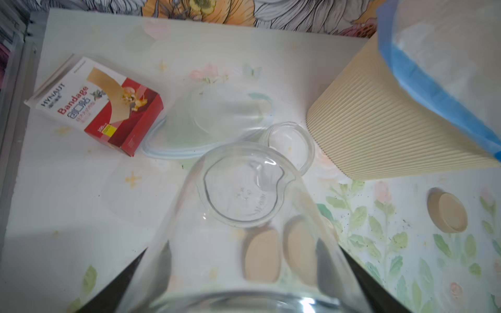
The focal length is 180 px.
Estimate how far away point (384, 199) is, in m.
0.383
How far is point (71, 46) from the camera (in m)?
0.328
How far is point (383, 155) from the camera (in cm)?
27.7
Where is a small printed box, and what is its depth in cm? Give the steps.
Pixel: (87, 96)
Edge pixels: (81, 130), (111, 69)
Apparent size = sqrt((111 - 81)^2 + (130 - 69)^2) = 68 px
Physical size ≈ 10.4 cm
Distance = focal length * physical size / apparent size = 180 * 10.4 / 68 = 27.5 cm
